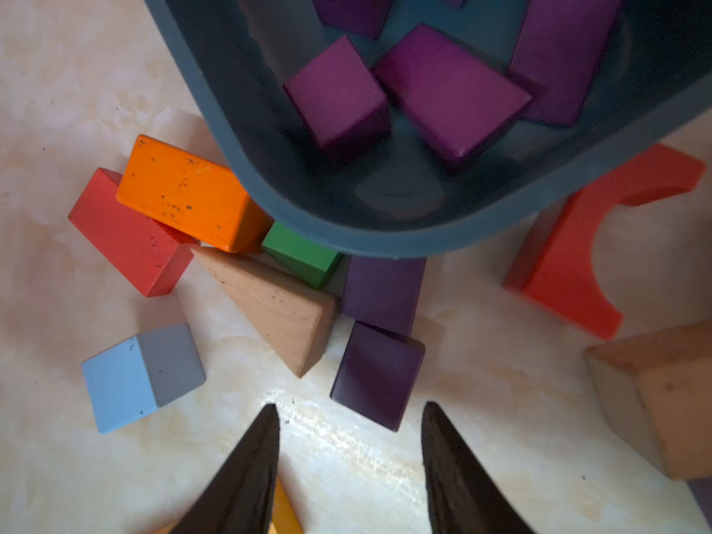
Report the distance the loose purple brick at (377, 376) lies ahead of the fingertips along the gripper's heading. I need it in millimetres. 26 millimetres along the approach axis.
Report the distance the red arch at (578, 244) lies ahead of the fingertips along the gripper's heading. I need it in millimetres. 27 millimetres along the approach axis.
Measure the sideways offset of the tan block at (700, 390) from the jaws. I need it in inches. Roughly 3.9 inches to the right.
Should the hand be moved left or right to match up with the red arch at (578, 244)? Right, I think.
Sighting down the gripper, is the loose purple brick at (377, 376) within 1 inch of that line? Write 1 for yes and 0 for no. 1
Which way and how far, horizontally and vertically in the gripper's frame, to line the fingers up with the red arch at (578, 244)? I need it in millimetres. Go 72 millimetres to the right and 43 millimetres up.
